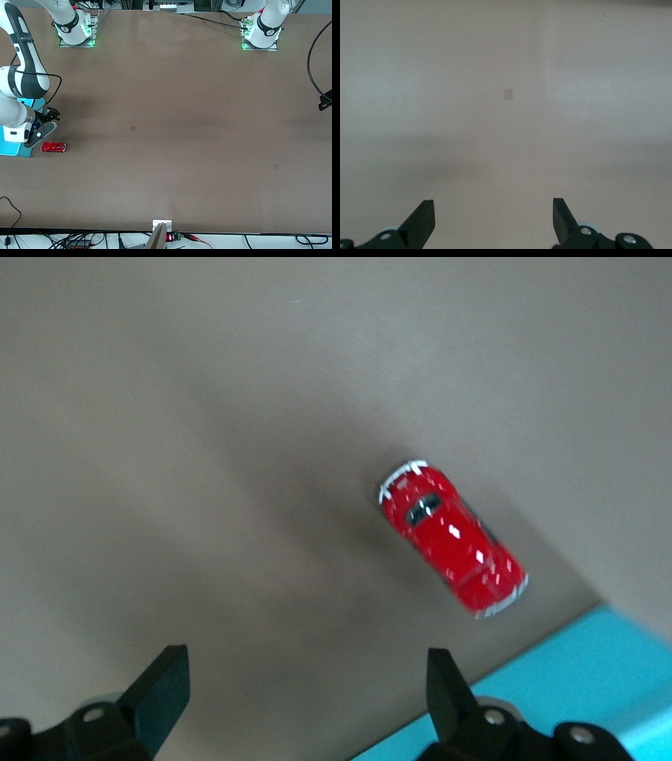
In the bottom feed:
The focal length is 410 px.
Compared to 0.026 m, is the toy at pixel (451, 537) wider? yes
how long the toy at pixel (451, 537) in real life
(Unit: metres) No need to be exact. 0.11 m
